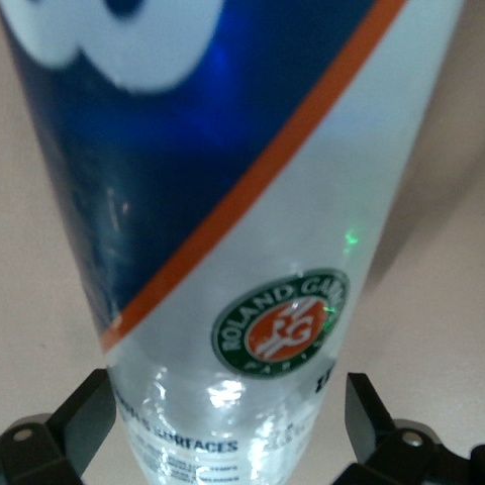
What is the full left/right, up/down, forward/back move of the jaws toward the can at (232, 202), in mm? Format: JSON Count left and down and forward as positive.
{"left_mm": -5, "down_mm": -79, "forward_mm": -64}
